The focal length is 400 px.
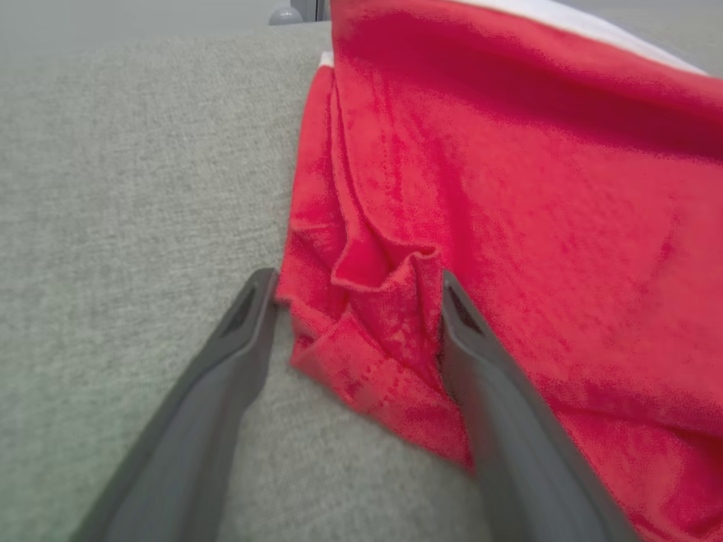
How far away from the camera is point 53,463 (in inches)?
2.58

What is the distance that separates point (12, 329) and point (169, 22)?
0.445 m

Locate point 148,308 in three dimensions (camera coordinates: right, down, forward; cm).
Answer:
(-4.3, 0.8, 8.1)

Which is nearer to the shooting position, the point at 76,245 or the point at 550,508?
the point at 550,508

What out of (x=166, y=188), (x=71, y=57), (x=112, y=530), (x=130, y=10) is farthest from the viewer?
(x=130, y=10)

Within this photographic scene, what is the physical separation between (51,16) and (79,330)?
462 mm

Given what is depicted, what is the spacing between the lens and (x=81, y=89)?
0.375 feet

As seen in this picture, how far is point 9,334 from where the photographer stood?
2.96 inches

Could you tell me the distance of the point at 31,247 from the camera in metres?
0.085

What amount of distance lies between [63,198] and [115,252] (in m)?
0.022

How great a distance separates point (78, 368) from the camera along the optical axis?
7.3 cm

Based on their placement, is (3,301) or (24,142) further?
(24,142)

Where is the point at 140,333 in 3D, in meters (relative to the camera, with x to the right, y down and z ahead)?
(-0.043, 0.012, 0.078)

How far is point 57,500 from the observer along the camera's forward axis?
6.3 cm

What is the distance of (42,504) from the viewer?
0.205 ft

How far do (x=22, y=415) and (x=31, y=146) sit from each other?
71mm

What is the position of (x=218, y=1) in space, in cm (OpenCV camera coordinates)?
(-14.8, -28.0, 39.9)

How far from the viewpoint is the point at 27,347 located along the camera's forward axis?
74 millimetres

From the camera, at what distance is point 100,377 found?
0.073 metres

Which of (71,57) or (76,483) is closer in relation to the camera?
(76,483)

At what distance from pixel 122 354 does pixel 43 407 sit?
1.5 centimetres

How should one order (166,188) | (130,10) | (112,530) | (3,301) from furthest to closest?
(130,10), (166,188), (3,301), (112,530)
